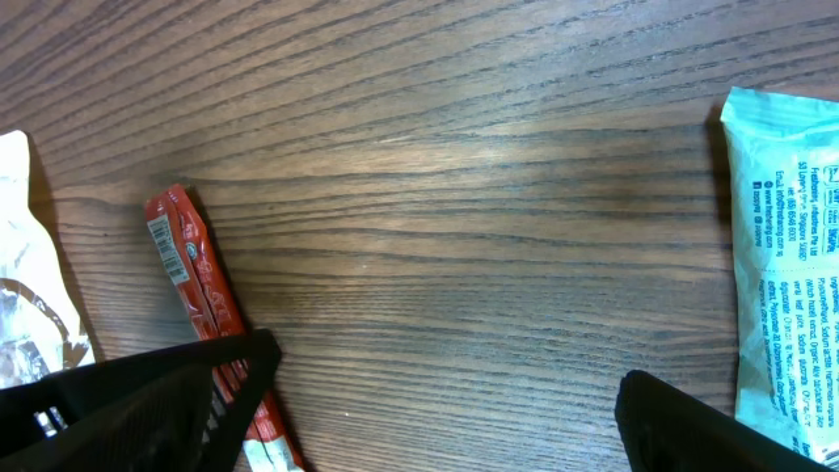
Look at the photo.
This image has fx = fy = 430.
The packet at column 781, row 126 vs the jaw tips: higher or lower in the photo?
In the photo, the packet at column 781, row 126 appears higher than the jaw tips.
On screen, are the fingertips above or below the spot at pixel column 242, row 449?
In the image, the fingertips are above the spot at pixel column 242, row 449.
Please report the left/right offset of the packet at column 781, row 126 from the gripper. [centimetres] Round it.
Something like 9 centimetres right.
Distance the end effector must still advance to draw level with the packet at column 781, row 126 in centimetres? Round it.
About 3 centimetres, forward only.
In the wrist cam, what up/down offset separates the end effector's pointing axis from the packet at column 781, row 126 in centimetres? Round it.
You need 5 centimetres up.
